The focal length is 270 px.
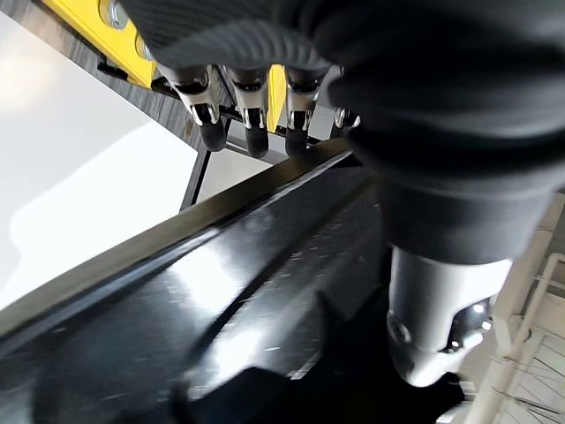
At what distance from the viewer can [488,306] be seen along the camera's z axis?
0.218 feet

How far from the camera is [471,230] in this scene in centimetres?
5.2

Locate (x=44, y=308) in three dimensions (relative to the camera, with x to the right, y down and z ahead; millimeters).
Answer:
(-64, 24, 70)

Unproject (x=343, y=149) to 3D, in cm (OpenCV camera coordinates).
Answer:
(2.6, -3.2, 12.5)

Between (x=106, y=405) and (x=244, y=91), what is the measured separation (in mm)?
143

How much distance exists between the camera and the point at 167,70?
0.09 m

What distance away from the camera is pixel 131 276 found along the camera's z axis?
7.7 centimetres

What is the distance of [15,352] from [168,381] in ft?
0.17

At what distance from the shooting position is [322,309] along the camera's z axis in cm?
14.8

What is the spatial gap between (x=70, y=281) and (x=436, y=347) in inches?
4.06

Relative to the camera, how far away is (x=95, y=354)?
83mm

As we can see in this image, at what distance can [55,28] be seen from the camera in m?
0.70

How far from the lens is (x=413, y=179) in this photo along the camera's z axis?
0.05m

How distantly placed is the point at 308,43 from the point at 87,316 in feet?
0.31

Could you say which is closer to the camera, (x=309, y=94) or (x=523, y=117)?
(x=523, y=117)

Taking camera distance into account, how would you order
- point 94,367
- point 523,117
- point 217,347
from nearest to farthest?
point 523,117
point 94,367
point 217,347

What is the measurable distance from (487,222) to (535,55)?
27mm

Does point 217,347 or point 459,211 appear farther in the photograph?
point 217,347

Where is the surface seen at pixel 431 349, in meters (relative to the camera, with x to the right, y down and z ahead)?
(0.039, 0.036, 0.074)

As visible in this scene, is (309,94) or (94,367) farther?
(309,94)

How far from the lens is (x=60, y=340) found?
0.244ft

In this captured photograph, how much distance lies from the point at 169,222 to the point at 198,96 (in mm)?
66

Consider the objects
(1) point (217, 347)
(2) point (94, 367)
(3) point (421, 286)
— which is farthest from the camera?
(1) point (217, 347)
